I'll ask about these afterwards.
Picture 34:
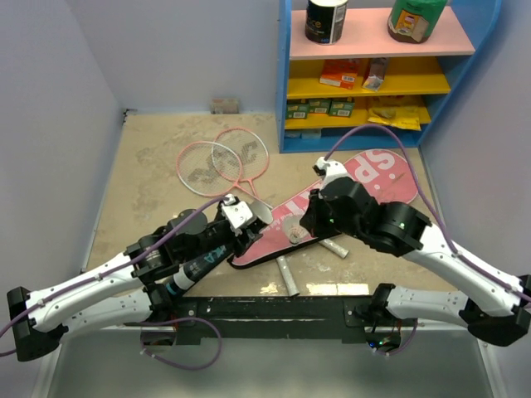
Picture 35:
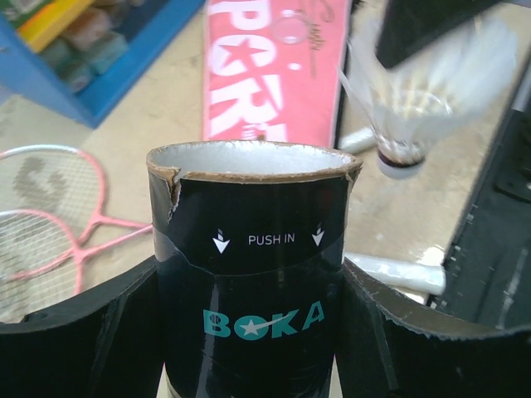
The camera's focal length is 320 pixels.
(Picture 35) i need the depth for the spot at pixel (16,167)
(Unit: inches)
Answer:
18.4 inches
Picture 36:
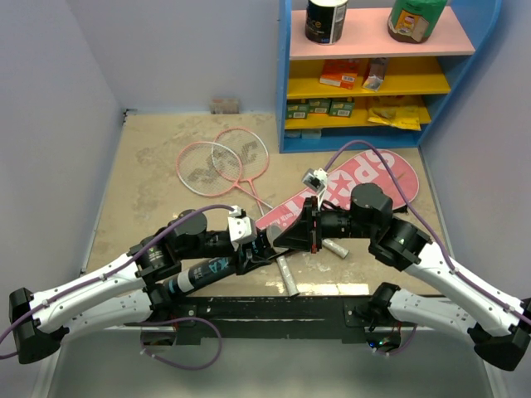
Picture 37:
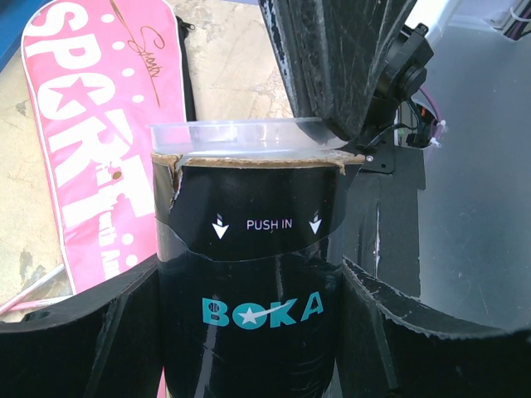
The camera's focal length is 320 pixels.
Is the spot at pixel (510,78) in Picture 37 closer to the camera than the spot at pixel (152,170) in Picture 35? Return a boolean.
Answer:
false
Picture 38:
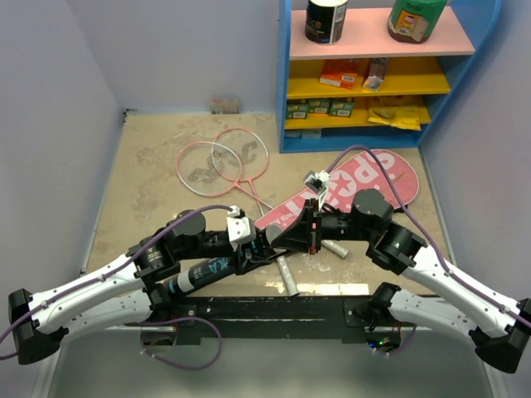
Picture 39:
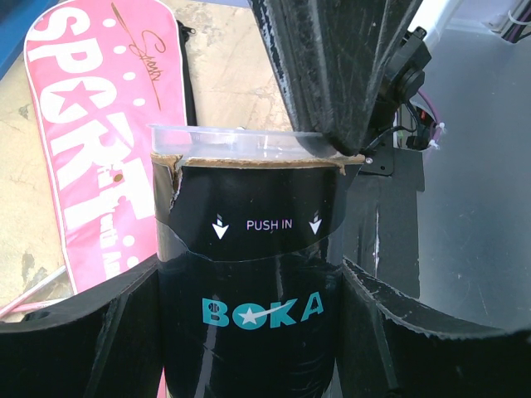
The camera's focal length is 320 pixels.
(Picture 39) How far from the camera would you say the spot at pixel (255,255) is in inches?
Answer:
3.5 inches
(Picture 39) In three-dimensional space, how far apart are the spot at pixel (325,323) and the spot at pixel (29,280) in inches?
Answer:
15.2 inches
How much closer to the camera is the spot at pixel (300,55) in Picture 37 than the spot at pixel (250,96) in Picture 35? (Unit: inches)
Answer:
14.2 inches
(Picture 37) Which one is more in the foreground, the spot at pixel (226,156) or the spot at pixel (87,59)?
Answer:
the spot at pixel (226,156)
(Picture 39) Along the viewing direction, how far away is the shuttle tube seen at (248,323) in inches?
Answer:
3.7 inches
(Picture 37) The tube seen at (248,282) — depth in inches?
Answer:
3.5 inches
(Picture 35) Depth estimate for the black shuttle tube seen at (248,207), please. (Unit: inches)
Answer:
3.1 inches
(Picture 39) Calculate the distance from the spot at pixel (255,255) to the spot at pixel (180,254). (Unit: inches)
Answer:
0.9 inches
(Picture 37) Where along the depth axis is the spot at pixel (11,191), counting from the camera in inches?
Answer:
15.9 inches
